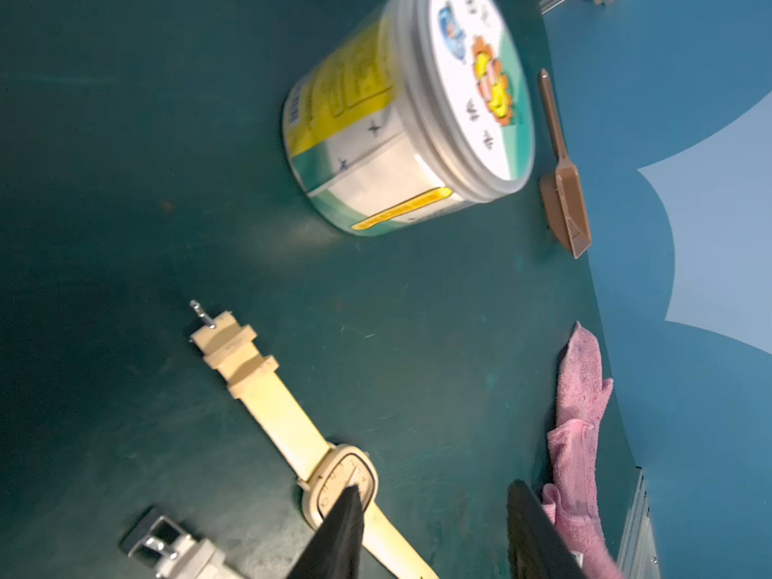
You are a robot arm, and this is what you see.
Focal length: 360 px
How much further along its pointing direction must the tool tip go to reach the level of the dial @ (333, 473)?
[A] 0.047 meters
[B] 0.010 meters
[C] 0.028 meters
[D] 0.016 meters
A
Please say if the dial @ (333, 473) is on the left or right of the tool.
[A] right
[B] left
B
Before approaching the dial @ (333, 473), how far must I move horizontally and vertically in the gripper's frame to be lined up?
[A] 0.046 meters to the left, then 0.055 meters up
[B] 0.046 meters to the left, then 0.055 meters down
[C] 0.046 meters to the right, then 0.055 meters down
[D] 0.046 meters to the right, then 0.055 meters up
B
